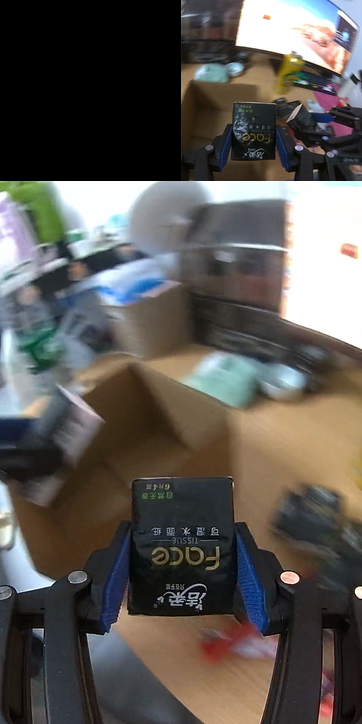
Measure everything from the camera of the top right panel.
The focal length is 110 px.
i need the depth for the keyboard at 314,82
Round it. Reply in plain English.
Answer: Along the camera's viewing axis, the keyboard at 314,82 is 21 in out.
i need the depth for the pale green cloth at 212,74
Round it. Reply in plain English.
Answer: Along the camera's viewing axis, the pale green cloth at 212,74 is 13 in out.
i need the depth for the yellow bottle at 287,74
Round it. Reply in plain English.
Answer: Along the camera's viewing axis, the yellow bottle at 287,74 is 14 in out.
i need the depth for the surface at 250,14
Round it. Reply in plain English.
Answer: Along the camera's viewing axis, the surface at 250,14 is 11 in out.
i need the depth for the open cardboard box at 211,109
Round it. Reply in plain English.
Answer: Along the camera's viewing axis, the open cardboard box at 211,109 is 11 in out.
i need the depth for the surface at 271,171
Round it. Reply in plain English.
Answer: Along the camera's viewing axis, the surface at 271,171 is 9 in out.
